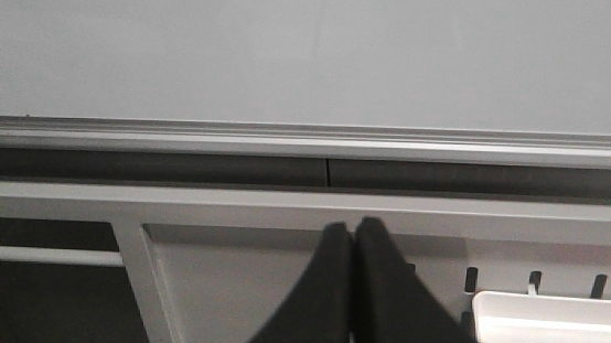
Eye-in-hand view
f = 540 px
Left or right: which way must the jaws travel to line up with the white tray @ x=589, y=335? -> Right, as far as I can tell.
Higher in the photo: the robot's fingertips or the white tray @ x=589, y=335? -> The robot's fingertips are higher in the photo.
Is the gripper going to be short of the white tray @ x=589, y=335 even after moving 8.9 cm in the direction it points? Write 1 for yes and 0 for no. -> 1
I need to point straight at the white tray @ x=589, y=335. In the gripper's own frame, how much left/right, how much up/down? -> The gripper should go 15.2 cm to the right and 18.8 cm down.
